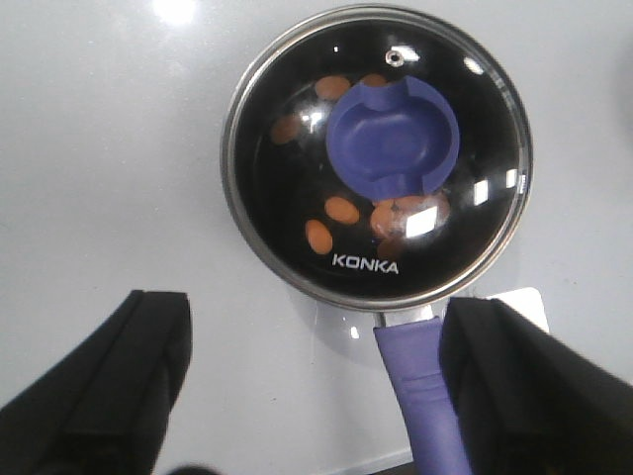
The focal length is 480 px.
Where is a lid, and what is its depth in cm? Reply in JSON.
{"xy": [377, 148], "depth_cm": 22.2}
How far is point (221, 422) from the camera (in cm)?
34.6
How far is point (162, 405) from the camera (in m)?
0.09
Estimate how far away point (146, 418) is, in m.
0.08
